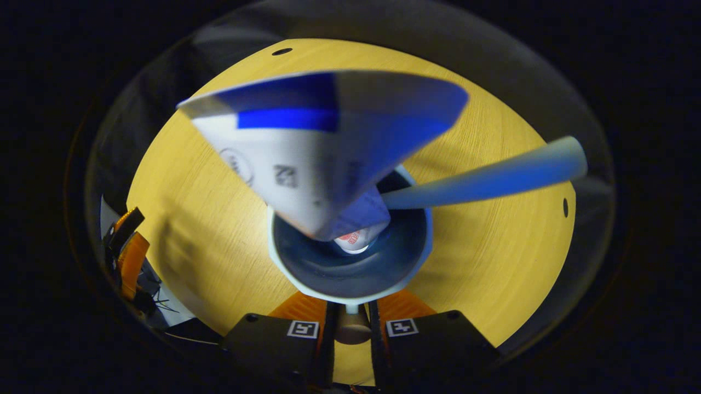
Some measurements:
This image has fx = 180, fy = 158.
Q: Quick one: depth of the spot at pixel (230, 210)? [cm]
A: roughly 17.3 centimeters
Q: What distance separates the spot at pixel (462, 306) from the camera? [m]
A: roughly 0.153 meters
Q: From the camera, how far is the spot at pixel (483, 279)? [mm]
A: roughly 158 millimeters
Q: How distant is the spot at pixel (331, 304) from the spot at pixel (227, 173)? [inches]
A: roughly 8.0 inches
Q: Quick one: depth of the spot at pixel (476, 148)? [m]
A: roughly 0.191 meters
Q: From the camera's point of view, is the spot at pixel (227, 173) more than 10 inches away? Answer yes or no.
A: no
